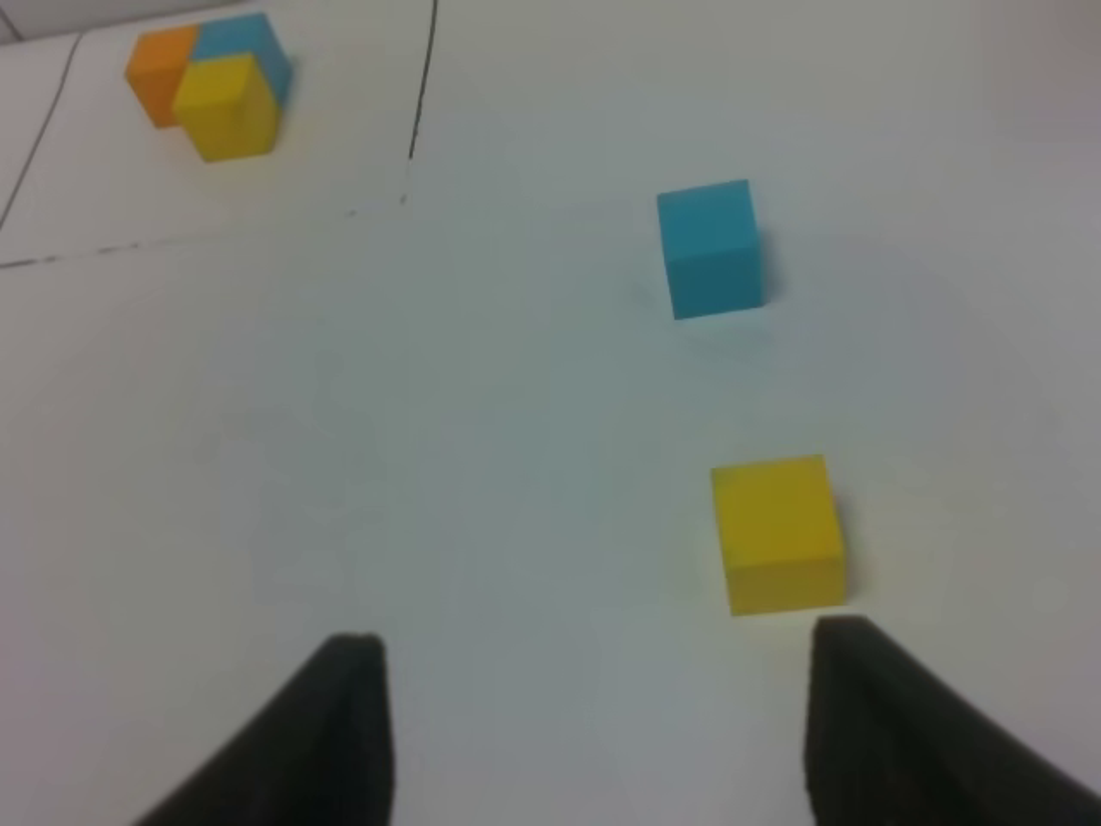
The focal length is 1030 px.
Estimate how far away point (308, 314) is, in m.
0.508
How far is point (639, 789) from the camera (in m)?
0.341
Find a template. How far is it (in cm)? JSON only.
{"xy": [214, 85], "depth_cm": 55.4}
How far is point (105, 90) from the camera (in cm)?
66.5
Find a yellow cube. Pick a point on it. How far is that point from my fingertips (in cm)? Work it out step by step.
Where the fingertips would meet: pixel (587, 685), depth ≈ 12.0 cm
Yellow cube: pixel (778, 534), depth ≈ 35.5 cm
Forward = object depth - fingertip depth = 35.5 - 12.0 = 23.5 cm
Right of the fingertips ≈ 7.4 cm
Down from the fingertips ≈ 0.8 cm
Straight-line distance = sqrt(forward^2 + right^2 + down^2) = sqrt(23.5^2 + 7.4^2 + 0.8^2) = 24.7 cm
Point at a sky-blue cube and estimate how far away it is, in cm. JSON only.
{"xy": [709, 248], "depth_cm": 43.1}
